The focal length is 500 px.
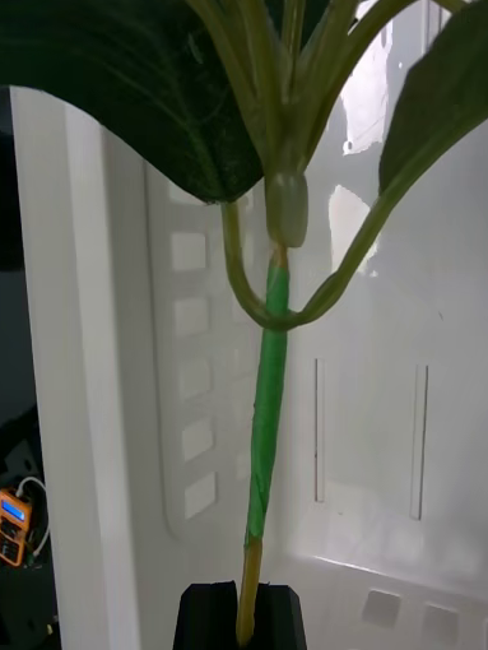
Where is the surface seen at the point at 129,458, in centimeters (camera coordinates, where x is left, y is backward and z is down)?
(4.1, -17.6, 4.8)

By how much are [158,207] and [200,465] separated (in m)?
0.109

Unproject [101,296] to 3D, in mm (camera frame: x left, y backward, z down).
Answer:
(48, -168, -10)

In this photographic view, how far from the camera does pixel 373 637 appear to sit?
211 millimetres

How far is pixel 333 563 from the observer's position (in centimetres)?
25.3

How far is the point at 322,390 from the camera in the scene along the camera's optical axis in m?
0.246

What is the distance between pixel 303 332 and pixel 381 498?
0.090 metres

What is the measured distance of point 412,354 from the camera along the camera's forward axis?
225mm

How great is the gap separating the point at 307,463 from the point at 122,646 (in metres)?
0.117

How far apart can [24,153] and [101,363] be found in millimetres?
217

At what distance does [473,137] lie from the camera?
0.668 feet

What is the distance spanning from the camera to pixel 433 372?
0.726 feet

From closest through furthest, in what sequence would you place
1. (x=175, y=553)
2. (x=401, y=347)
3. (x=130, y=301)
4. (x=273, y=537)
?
(x=130, y=301) → (x=175, y=553) → (x=401, y=347) → (x=273, y=537)

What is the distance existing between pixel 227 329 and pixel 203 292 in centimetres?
2.5

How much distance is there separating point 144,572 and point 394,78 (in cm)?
22.4

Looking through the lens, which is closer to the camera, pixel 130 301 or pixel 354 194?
pixel 130 301

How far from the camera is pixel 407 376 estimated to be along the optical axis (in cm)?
22.7

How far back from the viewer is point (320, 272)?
23.9cm

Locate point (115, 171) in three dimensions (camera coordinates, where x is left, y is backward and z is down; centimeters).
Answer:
(4.2, -16.4, -5.0)

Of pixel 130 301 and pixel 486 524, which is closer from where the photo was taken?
pixel 130 301

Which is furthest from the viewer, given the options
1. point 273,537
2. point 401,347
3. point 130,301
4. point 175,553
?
point 273,537

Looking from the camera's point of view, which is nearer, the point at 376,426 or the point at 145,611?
the point at 145,611

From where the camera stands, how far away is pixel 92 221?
165 mm
